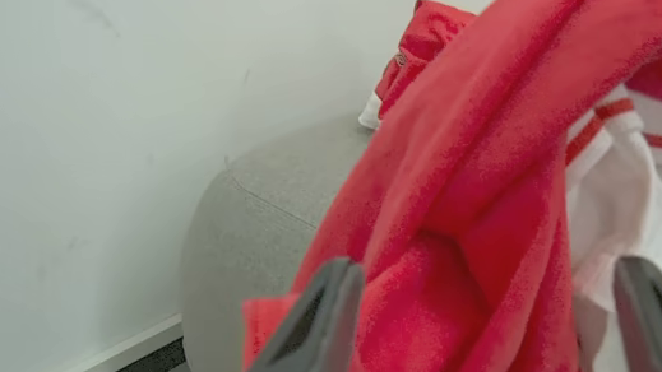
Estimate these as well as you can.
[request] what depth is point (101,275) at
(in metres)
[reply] Roughly 0.705 metres.
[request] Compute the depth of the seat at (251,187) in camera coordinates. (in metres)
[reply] Roughly 0.587 metres.
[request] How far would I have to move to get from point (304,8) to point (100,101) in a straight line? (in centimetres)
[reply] Roughly 26.3 centimetres.
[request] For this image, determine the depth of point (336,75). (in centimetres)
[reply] Roughly 85.5 centimetres.
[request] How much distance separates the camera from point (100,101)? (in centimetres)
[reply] Roughly 63.6 centimetres.
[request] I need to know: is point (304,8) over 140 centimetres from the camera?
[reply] No.
